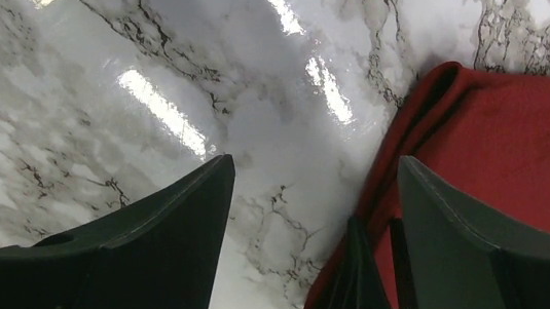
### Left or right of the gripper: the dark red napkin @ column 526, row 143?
right

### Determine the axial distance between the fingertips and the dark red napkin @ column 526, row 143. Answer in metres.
0.098

